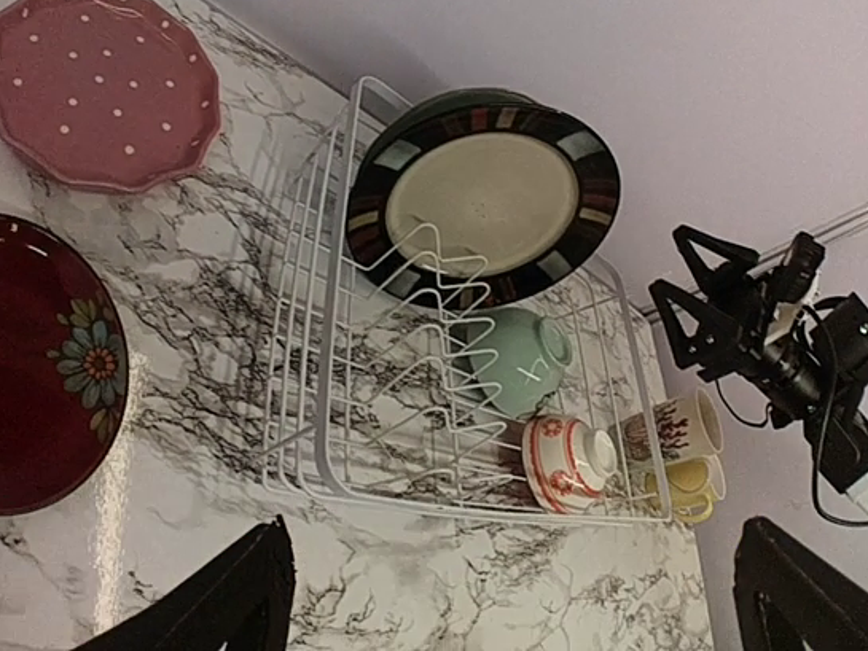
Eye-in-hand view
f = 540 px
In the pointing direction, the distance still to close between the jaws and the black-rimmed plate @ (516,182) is 35.2 centimetres.
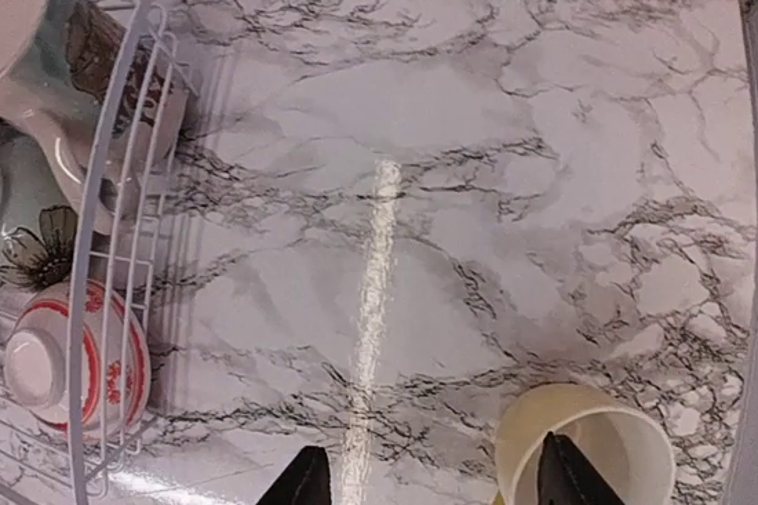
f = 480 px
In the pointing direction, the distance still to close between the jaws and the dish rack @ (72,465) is 3.8 centimetres.
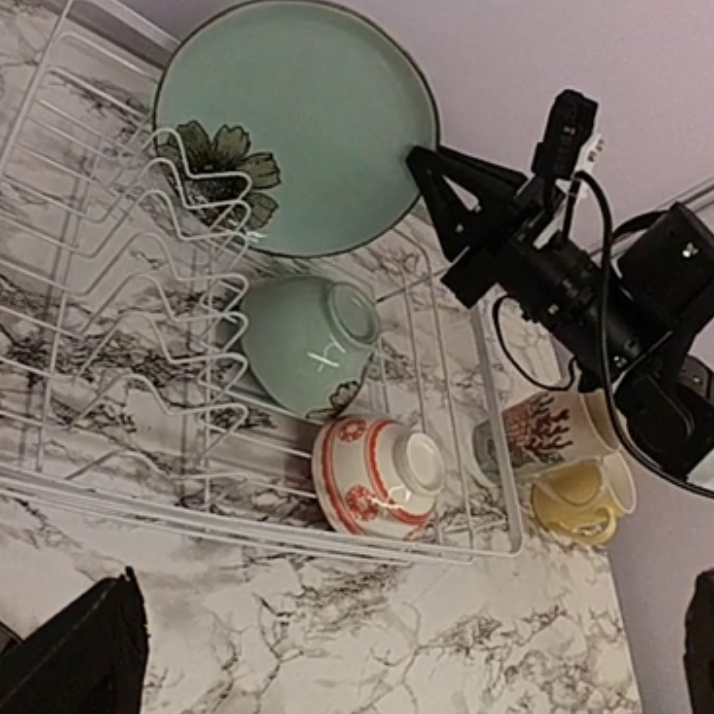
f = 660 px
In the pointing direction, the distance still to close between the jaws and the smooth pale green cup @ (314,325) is 34.0 centimetres.
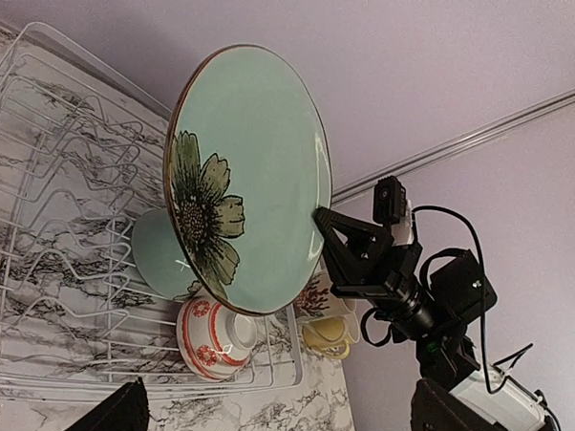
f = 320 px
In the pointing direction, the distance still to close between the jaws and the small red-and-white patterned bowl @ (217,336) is 20.3 centimetres.
